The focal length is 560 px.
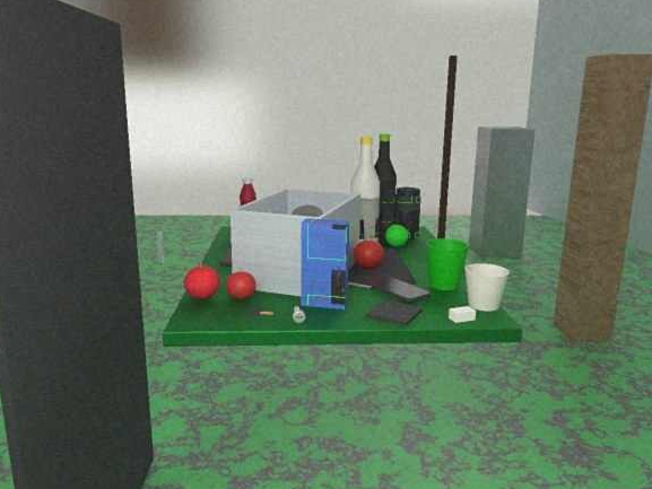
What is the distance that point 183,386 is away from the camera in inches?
96.78

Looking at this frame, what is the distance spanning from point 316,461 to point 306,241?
1181mm

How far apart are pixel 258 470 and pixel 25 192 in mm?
1283

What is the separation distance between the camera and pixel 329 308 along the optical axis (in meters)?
1.104

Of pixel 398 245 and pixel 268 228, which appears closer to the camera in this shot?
pixel 268 228

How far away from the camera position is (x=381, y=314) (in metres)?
1.060

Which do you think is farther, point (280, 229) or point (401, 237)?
point (401, 237)

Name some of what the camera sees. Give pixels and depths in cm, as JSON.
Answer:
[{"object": "bottle", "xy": [367, 191], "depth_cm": 142.6}, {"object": "jar", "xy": [408, 210], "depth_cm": 160.1}, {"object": "cup", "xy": [445, 262], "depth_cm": 119.0}]

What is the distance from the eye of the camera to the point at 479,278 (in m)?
1.080

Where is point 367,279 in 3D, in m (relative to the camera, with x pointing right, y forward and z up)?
(0.095, 1.274, -0.080)

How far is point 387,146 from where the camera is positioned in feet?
5.092

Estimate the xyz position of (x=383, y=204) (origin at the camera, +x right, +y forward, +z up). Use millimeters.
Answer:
(162, 1571, 111)

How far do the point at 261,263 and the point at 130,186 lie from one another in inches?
28.83

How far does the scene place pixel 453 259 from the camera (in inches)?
46.69

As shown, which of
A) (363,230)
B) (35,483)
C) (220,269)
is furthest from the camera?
(363,230)

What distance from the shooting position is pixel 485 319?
1.064 metres

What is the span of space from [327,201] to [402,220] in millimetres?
303

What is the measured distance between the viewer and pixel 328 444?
207.0 centimetres
